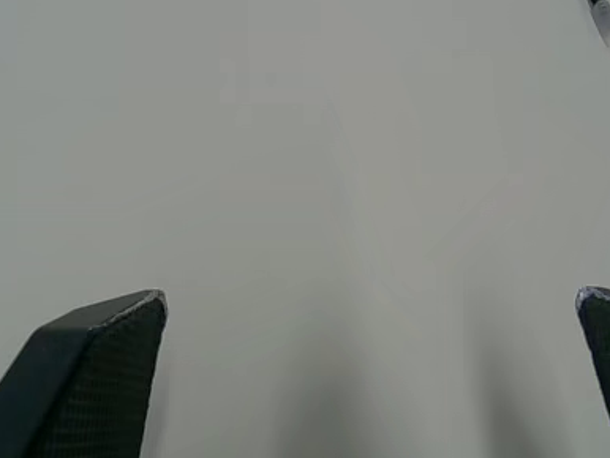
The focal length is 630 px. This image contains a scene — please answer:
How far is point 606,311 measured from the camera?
0.295 feet

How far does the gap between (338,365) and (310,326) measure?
0.012 meters

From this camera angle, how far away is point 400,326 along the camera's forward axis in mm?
137

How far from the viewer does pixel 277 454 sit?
0.121m

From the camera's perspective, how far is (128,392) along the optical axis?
3.33 inches

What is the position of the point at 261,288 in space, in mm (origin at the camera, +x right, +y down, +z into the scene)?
(-10, 14, 146)

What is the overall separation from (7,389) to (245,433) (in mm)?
66

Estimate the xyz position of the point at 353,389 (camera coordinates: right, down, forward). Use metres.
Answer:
(0.010, 0.033, 0.128)

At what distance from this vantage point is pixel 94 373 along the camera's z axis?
0.071 meters

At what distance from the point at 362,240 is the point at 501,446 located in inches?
2.29

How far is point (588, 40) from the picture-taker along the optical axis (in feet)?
0.679

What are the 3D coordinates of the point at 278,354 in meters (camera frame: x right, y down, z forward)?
(-0.006, 0.027, 0.134)

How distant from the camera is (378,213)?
16.0cm

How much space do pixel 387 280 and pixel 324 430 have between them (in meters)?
0.039

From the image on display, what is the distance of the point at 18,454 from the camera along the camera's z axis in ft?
0.190

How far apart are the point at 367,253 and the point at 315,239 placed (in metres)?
0.014

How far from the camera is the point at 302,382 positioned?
5.10 inches

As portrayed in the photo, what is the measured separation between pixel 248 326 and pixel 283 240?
0.026m
